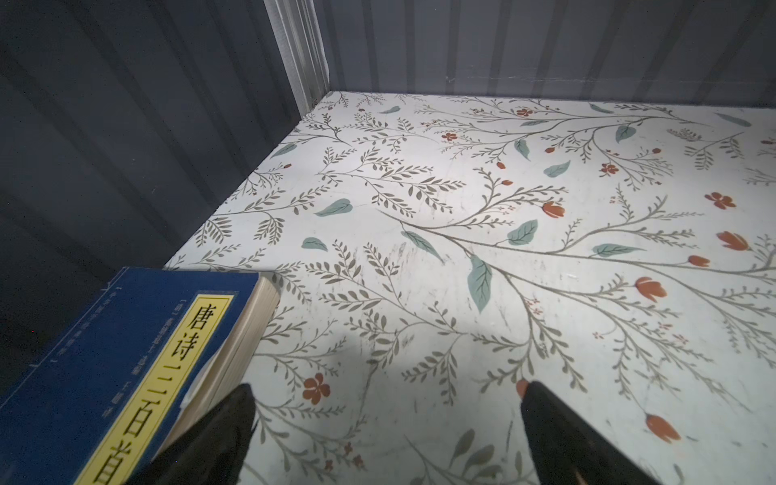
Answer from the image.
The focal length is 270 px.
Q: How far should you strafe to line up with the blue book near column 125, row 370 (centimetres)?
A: Roughly 14.2 cm left for the blue book near column 125, row 370.
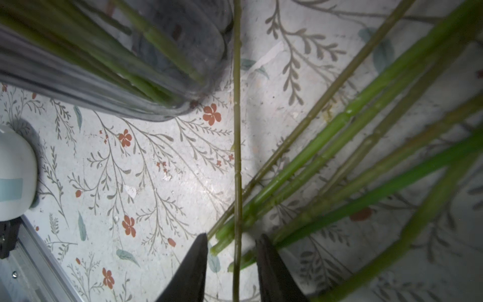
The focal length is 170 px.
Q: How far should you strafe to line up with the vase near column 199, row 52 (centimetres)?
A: Roughly 1.5 cm left for the vase near column 199, row 52.
